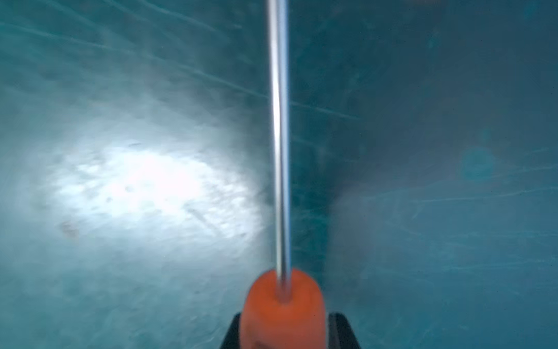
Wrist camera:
1. Check the photo: how much farther is the spot at pixel [495, 241] than the spot at pixel [208, 97]? Reply in plain English.
In this image, the spot at pixel [495, 241] is behind the spot at pixel [208, 97] by roughly 25 mm.
2. Find the distance between the spot at pixel [436, 80] and the camera. Reply in plain English.
The range from the camera to the spot at pixel [436, 80] is 103 mm.
3. Which has more distance from the camera: the spot at pixel [318, 344] or the spot at pixel [442, 131]? Reply in plain English.
Of the spot at pixel [442, 131] and the spot at pixel [318, 344], the one sitting further away is the spot at pixel [442, 131].
